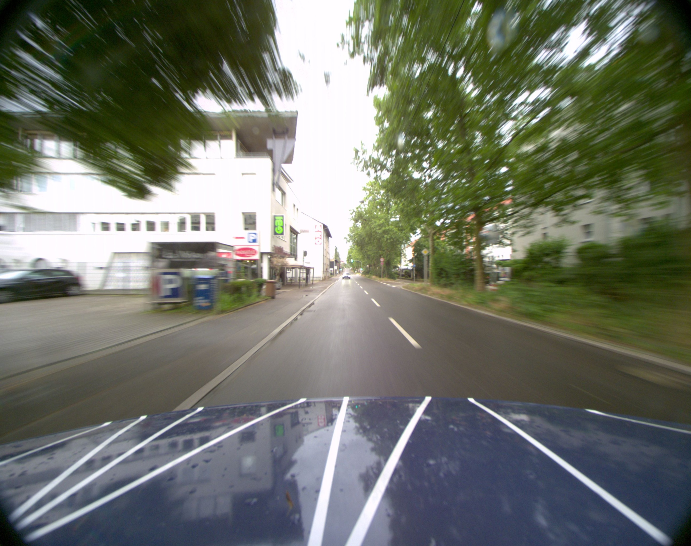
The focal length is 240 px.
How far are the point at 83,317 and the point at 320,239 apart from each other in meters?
37.3

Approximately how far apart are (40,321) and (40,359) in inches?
192

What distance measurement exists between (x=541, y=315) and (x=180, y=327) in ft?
33.8

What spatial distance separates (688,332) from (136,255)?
92.4 ft

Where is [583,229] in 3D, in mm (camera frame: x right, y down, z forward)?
(16605, -3233, 16997)

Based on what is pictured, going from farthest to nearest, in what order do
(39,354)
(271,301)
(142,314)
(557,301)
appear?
(271,301) → (142,314) → (557,301) → (39,354)

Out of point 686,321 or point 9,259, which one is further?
point 9,259

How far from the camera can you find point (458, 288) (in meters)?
14.3

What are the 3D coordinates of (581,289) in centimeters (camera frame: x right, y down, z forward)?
(633, 36, 656)

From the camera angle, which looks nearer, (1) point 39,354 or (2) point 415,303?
(1) point 39,354

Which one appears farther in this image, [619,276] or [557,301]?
[557,301]

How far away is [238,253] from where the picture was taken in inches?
538

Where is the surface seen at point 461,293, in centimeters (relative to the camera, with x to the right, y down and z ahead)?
(583, 92, 1231)

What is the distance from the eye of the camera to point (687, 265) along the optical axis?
454 cm

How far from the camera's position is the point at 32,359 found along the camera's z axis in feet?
14.9

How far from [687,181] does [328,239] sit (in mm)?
50446

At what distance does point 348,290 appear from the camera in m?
21.1

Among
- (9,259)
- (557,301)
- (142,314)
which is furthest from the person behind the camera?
(9,259)

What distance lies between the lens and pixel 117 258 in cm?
2002

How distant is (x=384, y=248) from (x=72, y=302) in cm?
3780

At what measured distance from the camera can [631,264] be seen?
541 centimetres

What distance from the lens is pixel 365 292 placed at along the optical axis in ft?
62.2

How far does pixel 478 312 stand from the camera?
29.6 feet
